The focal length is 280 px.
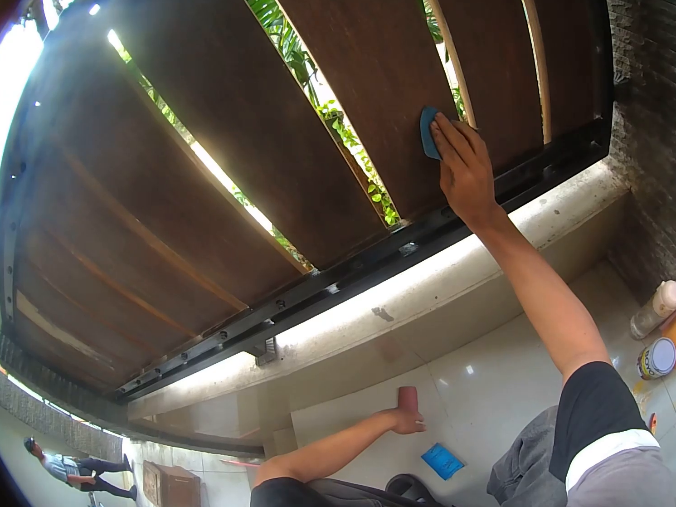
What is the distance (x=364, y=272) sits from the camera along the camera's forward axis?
49.9 centimetres

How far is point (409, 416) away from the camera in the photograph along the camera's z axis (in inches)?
19.07

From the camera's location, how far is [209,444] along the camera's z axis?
1078mm

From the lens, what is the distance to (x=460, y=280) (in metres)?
0.506

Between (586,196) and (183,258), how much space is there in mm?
817

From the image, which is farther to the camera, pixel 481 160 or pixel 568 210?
pixel 568 210

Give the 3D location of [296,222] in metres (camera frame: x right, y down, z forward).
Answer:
(-0.062, -0.044, 0.403)

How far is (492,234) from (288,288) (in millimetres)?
344

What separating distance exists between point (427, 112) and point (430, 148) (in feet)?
0.167

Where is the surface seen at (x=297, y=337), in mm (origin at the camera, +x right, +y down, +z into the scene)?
(-98, 194, 628)

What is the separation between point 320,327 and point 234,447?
1.224 m

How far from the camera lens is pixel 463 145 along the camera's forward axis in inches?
11.85

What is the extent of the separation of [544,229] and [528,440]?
16.53 inches

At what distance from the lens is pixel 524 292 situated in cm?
28.4

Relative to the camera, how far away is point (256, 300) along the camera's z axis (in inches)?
19.62

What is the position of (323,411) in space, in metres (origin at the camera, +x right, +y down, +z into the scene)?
(-0.059, 0.500, 0.784)

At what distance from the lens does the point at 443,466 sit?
51.8 cm

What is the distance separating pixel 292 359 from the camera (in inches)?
23.46

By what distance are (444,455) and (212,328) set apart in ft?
2.094

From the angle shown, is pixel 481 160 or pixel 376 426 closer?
pixel 481 160
